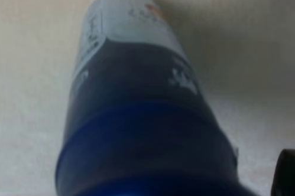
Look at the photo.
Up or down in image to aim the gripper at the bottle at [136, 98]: up
